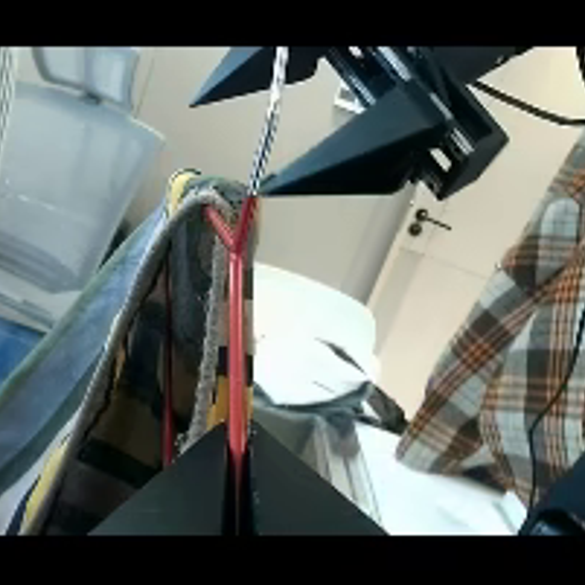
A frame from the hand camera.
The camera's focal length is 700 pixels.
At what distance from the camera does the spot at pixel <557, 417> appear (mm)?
876 mm
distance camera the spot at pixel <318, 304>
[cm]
158.9 cm
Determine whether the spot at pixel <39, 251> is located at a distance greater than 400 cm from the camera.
No
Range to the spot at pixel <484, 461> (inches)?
43.8 in
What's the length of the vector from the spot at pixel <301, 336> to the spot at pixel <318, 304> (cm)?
17.5 cm
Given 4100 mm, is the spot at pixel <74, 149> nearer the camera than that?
Yes
